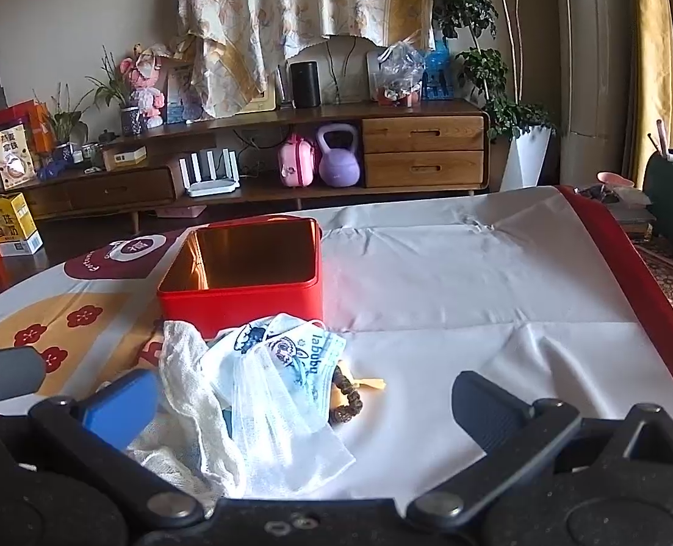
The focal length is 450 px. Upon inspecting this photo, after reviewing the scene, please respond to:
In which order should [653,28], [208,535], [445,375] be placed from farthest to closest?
[653,28], [445,375], [208,535]

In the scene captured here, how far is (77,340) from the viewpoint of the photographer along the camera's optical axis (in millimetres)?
493

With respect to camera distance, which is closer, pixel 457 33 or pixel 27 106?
pixel 457 33

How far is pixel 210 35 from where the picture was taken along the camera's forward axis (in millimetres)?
1678

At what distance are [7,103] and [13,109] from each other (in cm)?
19.4

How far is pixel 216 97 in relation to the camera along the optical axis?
6.171 feet

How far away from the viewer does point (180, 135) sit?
1785mm

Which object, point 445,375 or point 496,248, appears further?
point 496,248

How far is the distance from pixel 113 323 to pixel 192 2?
1.655m

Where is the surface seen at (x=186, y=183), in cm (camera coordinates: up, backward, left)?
(40.6, -195.3, 67.7)

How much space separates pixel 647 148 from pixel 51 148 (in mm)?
2786

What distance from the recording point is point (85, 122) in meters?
2.029

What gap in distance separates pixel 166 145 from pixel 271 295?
170.9cm

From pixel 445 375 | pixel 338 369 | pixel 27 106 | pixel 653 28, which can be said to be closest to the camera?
pixel 338 369

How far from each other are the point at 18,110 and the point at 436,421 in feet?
8.398

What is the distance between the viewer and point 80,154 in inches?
78.20

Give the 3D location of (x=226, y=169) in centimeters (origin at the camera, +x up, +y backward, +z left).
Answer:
(47.3, -198.5, 49.6)

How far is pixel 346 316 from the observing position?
50.8 centimetres

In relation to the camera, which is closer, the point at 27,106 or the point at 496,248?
the point at 496,248

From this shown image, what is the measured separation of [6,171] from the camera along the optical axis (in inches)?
72.50

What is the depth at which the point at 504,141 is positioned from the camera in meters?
1.713

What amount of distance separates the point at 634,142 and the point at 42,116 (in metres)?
2.796

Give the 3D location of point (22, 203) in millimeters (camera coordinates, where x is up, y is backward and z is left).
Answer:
(342, -1839, 1547)
